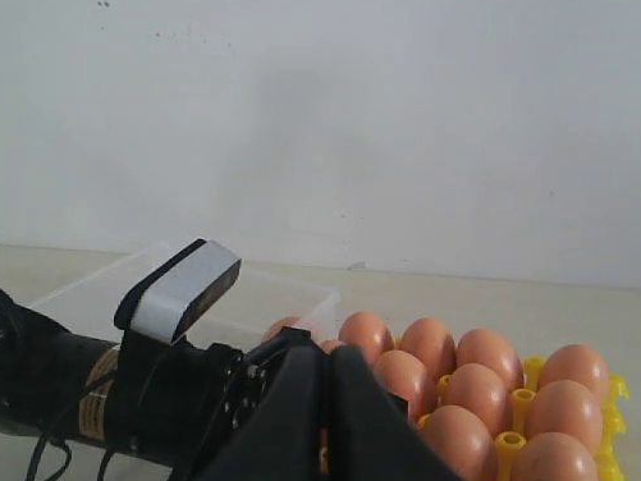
Is the surface at (310, 375) further away from the camera than the surface at (372, 50)? True or false? -> False.
Is the surface at (600, 233) further away from the camera than the surface at (342, 275)? True or false? -> False.
How far are the surface at (342, 275) and the surface at (310, 375) from each other? Reply in plain English. -> That's roughly 63.4 cm.
What's the length of the vector from the surface at (600, 233) to the surface at (472, 108)? Reply in plain English. -> roughly 18.3 cm
depth of the surface at (412, 310)
Reply in plain English. -> The surface at (412, 310) sits about 64.6 cm away.
Estimate the camera's range to the surface at (472, 108). Reply in plain English. -> That's 62.2 cm.
What distance is the surface at (96, 291) from the camera at? Reply in plain English. -> I'd say 60.6 cm.
